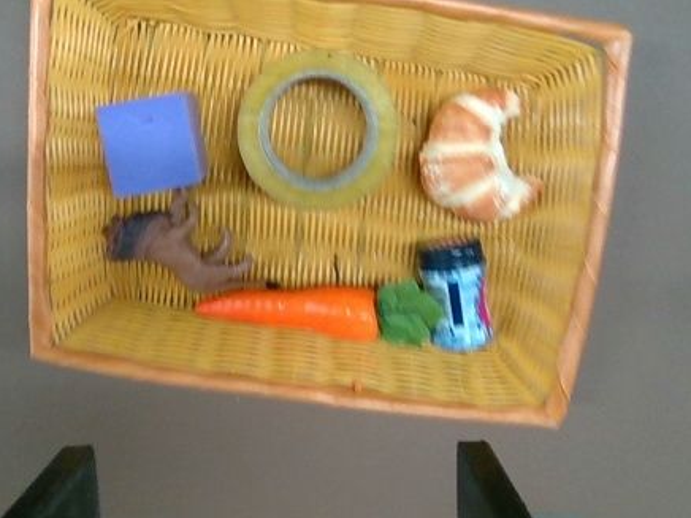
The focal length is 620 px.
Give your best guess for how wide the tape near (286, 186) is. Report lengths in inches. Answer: Roughly 4.3in
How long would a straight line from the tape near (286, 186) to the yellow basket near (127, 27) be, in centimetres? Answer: Roughly 16.6cm
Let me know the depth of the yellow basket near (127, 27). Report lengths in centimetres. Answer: Roughly 44.6cm
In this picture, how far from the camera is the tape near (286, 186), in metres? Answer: Roughly 0.429m
